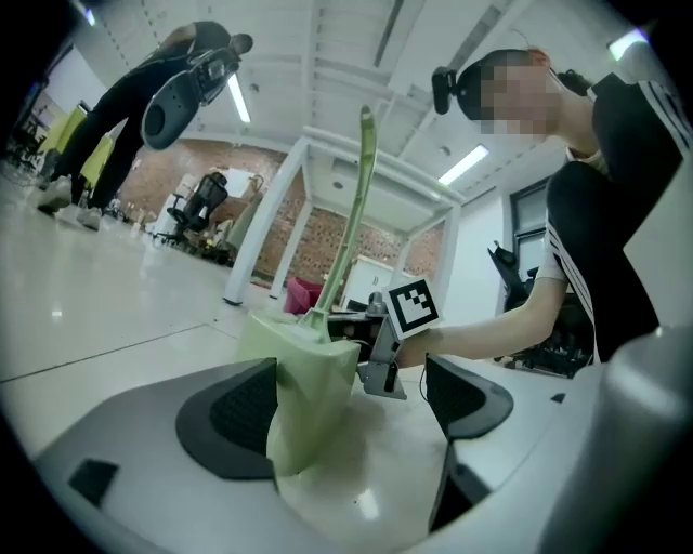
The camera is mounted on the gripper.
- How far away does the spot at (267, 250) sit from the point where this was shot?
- approximately 252.0 centimetres
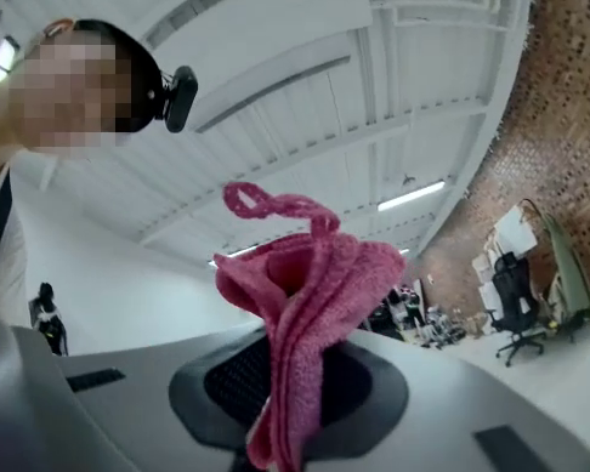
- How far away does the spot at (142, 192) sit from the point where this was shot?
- approximately 201.9 centimetres
